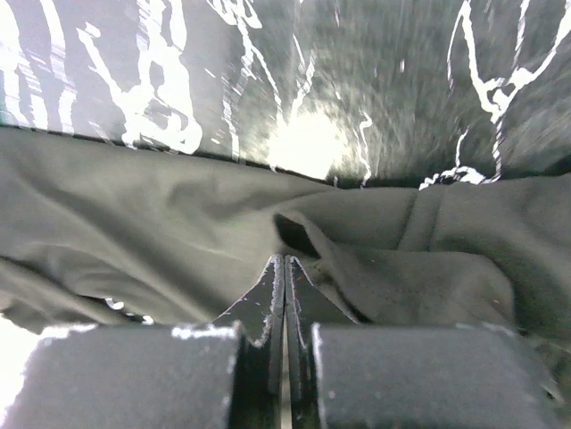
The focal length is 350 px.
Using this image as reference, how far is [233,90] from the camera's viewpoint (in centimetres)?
17.0

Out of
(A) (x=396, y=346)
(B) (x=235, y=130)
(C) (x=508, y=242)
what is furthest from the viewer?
(B) (x=235, y=130)

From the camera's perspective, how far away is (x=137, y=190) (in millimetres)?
213

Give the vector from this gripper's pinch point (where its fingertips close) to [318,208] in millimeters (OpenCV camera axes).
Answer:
(15, -24, 10)

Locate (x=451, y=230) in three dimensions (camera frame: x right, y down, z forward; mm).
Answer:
(64, 5, 138)

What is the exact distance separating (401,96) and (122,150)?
0.535 ft

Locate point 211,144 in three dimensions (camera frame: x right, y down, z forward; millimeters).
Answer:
(-41, -40, 187)

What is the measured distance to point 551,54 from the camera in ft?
0.383

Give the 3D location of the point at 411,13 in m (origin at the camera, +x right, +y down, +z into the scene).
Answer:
(0.046, -0.076, 0.129)

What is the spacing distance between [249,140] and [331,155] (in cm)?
4.4

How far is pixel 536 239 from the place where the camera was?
0.120 m

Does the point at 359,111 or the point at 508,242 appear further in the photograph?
the point at 359,111

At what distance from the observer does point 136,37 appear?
0.181 metres

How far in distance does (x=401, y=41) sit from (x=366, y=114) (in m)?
0.030

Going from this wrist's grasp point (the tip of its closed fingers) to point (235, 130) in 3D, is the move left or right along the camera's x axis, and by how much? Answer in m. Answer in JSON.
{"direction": "left", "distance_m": 0.025}

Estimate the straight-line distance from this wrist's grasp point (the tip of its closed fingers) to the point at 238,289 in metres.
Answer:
0.068

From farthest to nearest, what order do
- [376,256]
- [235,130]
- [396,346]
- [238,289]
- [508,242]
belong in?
[238,289] > [235,130] > [376,256] > [508,242] > [396,346]

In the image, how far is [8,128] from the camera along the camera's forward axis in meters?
0.253

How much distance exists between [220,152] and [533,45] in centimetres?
14.0

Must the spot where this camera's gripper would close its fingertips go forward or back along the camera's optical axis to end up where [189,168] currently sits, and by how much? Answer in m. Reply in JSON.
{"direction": "forward", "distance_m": 0.042}

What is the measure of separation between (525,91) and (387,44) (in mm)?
53

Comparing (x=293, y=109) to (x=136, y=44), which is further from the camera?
(x=136, y=44)

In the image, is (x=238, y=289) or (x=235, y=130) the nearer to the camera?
(x=235, y=130)

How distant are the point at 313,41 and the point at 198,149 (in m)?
0.084

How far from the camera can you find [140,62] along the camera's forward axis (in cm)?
18.6

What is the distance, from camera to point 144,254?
22.5 cm

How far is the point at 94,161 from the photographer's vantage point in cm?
22.3
